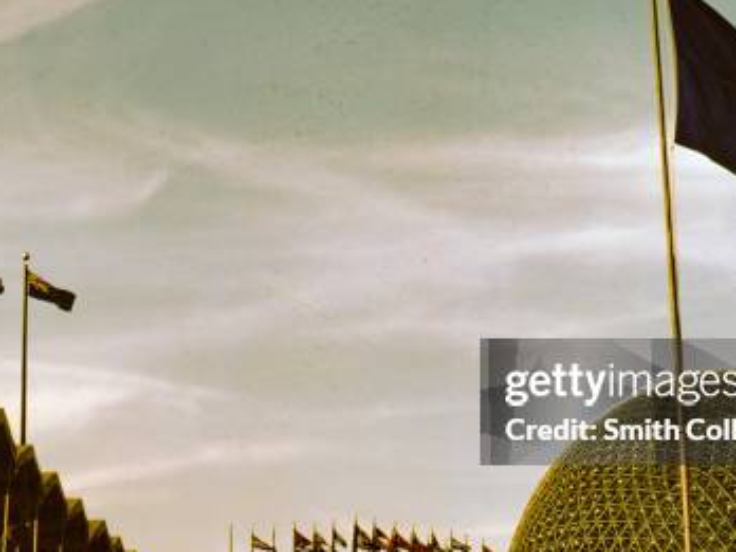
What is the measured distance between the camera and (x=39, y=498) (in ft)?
89.5

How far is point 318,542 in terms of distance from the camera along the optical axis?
7348cm

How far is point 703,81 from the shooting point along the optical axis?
21.6 m

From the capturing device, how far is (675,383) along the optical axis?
21.3 metres

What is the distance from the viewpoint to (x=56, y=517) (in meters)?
29.5

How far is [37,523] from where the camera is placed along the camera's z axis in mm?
28402

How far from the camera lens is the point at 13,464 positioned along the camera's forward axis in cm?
2484

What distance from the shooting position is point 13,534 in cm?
2832

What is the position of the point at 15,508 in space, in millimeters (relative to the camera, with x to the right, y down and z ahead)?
(-5284, 3490, 27539)

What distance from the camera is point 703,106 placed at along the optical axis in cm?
2149
